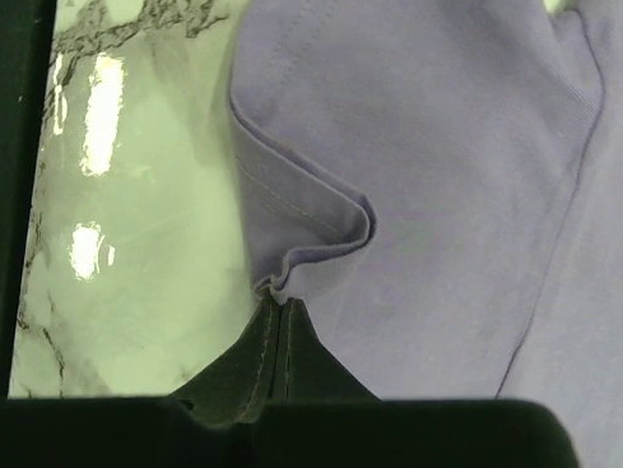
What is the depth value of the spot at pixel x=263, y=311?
13.3 cm.
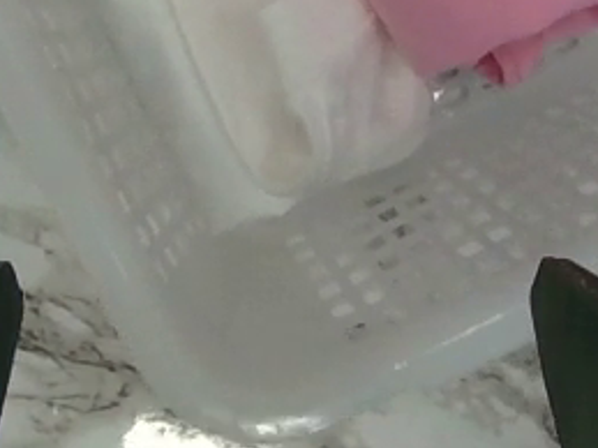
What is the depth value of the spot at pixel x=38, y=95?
20.9 cm.
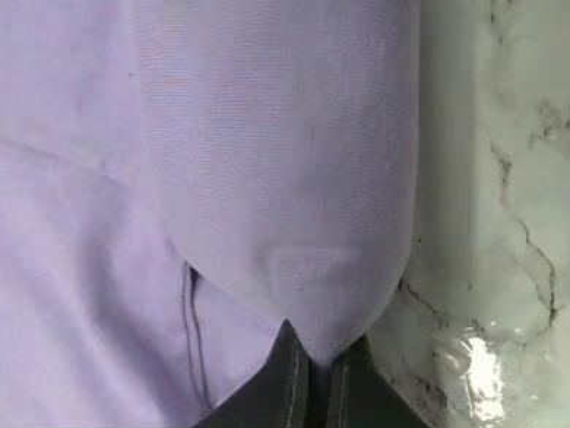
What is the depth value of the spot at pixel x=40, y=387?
20.5 cm.
